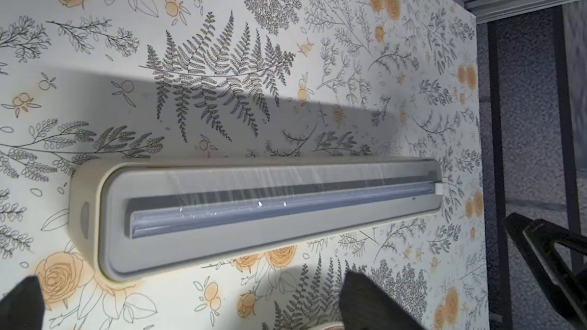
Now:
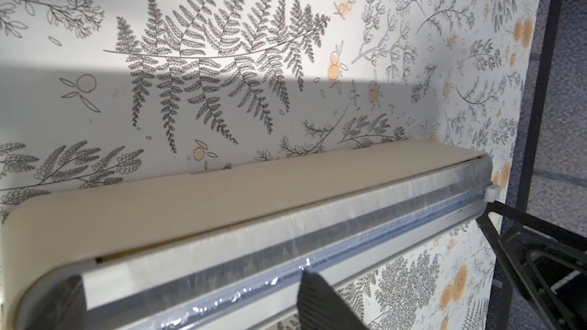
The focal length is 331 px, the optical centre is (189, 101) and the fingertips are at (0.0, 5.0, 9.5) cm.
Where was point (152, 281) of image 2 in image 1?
[181, 190]
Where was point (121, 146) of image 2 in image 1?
[149, 133]
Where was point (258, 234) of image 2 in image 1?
[247, 175]
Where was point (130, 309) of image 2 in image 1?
[164, 202]
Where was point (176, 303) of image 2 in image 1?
[196, 203]
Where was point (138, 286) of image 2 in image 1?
[172, 190]
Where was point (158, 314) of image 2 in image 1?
[185, 207]
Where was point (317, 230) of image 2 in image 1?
[291, 185]
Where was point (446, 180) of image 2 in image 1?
[397, 171]
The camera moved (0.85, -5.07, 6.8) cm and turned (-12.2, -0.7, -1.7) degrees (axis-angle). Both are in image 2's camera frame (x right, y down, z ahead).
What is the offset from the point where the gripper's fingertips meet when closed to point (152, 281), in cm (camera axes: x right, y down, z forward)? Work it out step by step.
Match in image 1: (181, 190)
Lens distortion: small
Without the rotation = (181, 190) rotated by (12.2, 0.7, 1.7) degrees = (184, 117)
Parallax in y = 117 - 281 = -164 px
Pixels from centre = 117 - 101 = 16 px
Depth = (focal length * move down - pixels from centre * move ahead) / parallax = (331 * (-5.07) - 16 * 6.8) / (-164) = (-1678.17 - 108.8) / (-164) = -1786.97 / (-164) = 10.9 cm
Right of the camera: about -1.2 cm
Down from the camera: about 5.6 cm
From the fingertips = (right, down, depth) - fingertips = (-1.2, 5.6, 10.9) - (0.0, 5.0, 9.5) = (-1.2, 0.6, 1.4) cm
Between the fingers? maybe
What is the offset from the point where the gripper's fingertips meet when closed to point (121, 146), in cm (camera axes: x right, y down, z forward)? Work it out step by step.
Match in image 1: (149, 133)
Lens distortion: small
Without the rotation = (149, 133) rotated by (12.2, 0.7, 1.7) degrees = (153, 61)
Parallax in y = 61 - 146 = -85 px
Pixels from centre = 61 - 101 = -40 px
Depth = (focal length * move down - pixels from centre * move ahead) / parallax = (331 * (-5.07) - (-40) * 6.8) / (-85) = (-1678.17 - (-272)) / (-85) = -1406.17 / (-85) = 16.5 cm
Right of the camera: about -3.4 cm
Down from the camera: about 2.1 cm
From the fingertips = (right, down, depth) - fingertips = (-3.4, 2.1, 16.5) - (0.0, 5.0, 9.5) = (-3.4, -2.9, 7.0) cm
Between the fingers? no
